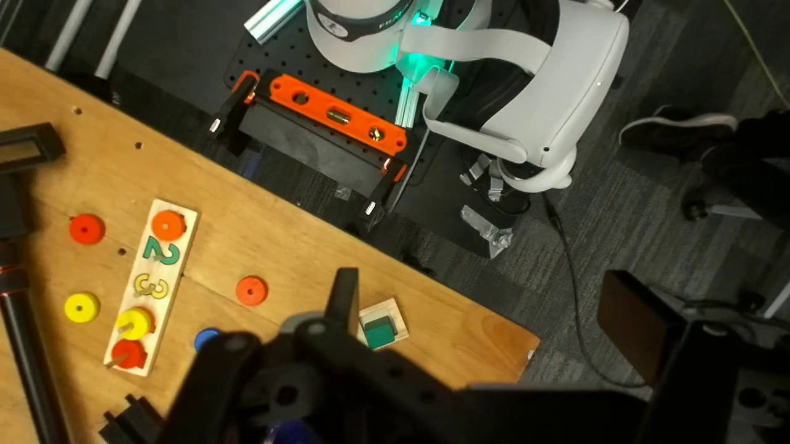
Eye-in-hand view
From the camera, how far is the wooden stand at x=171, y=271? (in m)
Close to 0.546 m.
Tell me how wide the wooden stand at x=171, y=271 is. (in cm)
Just about 5.7 cm.
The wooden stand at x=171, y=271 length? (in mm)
210 mm or so.
